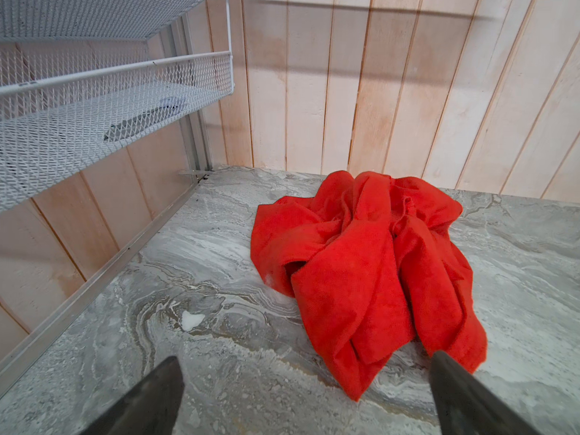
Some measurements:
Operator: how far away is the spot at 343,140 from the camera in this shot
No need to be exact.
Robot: 18 inches
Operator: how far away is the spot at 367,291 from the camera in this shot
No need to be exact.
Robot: 7 inches
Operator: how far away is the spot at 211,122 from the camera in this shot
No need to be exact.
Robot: 19 inches
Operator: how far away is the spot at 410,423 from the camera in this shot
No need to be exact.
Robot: 7 inches
